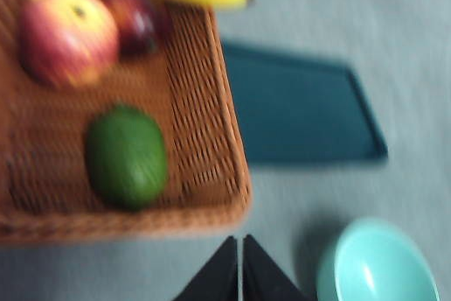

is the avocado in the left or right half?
Left.
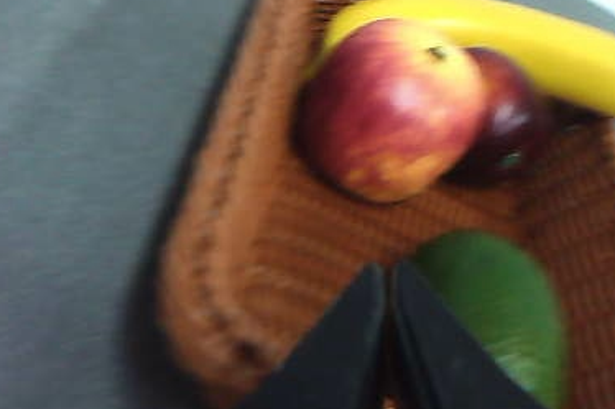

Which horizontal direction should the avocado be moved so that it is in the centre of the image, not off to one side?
Left.
